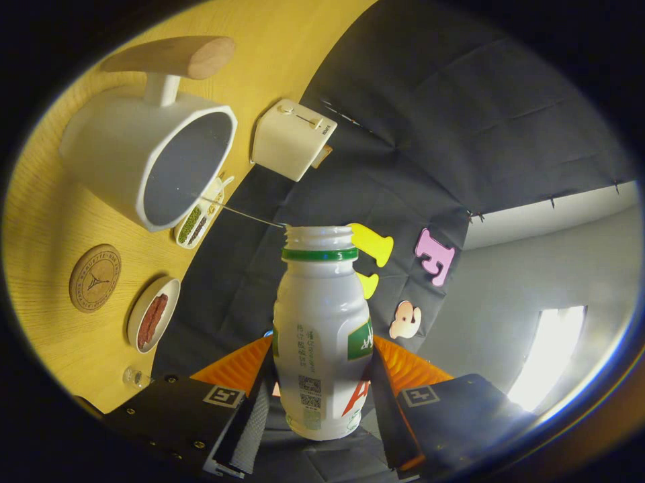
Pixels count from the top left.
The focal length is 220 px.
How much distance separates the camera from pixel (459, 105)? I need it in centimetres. About 67.5 cm
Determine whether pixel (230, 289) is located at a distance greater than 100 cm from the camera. No
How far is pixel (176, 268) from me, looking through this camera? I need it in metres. About 0.493 m
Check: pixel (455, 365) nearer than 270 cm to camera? Yes
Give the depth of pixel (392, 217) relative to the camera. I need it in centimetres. About 116.1 cm
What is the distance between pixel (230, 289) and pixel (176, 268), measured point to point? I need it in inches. About 11.5 in
